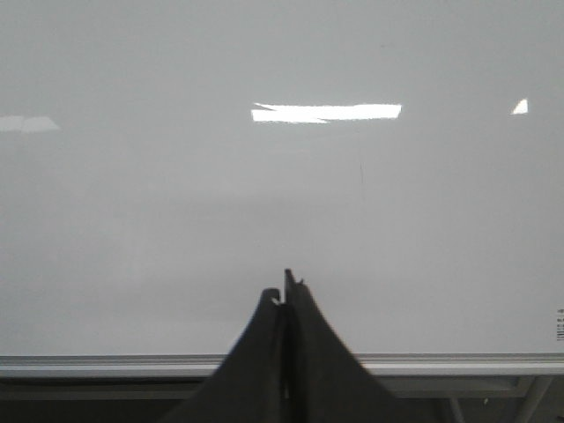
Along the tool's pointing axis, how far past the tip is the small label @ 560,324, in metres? 0.203 metres
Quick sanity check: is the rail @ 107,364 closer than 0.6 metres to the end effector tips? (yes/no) Yes
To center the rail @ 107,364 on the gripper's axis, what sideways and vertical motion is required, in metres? 0.154 metres to the left, 0.195 metres down
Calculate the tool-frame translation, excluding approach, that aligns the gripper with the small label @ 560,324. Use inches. 8.9 inches to the right, 5.9 inches down
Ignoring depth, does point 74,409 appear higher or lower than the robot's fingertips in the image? Lower
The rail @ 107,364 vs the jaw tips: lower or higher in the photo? Lower
